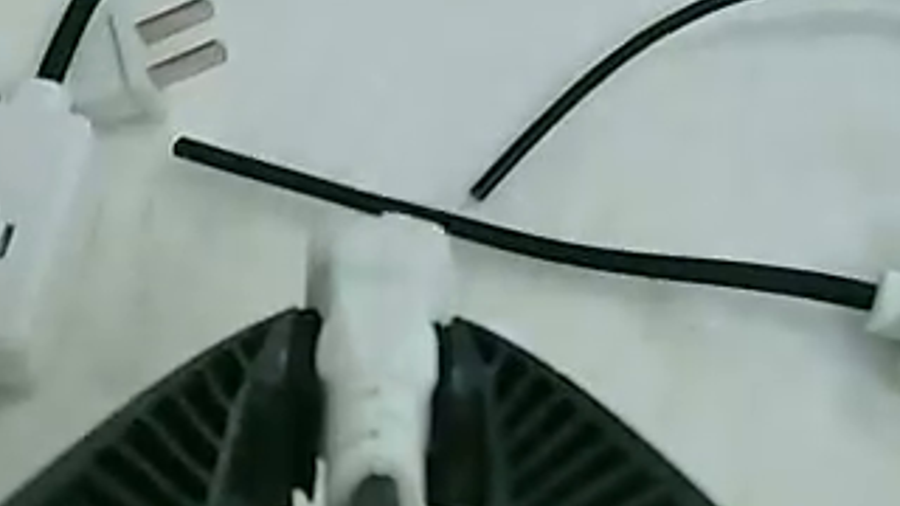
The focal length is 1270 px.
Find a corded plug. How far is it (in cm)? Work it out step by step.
Position in the image: (133, 60)
Edge pixels: (70, 72), (226, 52)
Size in the image = sqrt((226 - 70)^2 + (72 - 52)^2) = 157 px
Actual size ≈ 3.2 cm
Depth = focal length * actual size / size in the image = 1270 * 3.2 / 157 = 25.9 cm
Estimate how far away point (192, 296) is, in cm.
23.7
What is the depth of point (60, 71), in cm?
25.8
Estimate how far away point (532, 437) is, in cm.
11.3
